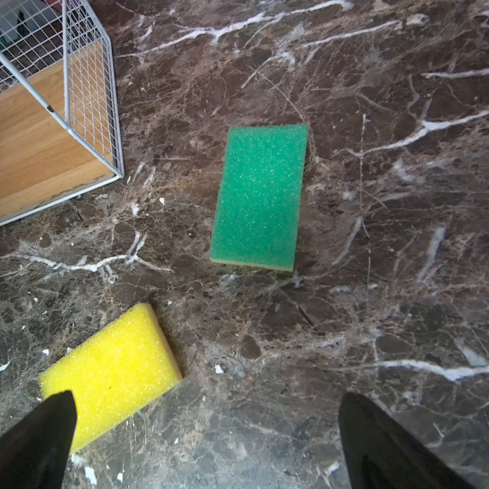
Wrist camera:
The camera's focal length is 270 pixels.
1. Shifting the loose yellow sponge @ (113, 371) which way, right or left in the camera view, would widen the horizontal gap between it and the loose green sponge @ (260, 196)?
Left.
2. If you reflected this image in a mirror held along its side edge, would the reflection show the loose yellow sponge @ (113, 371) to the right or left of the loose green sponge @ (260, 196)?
Right.
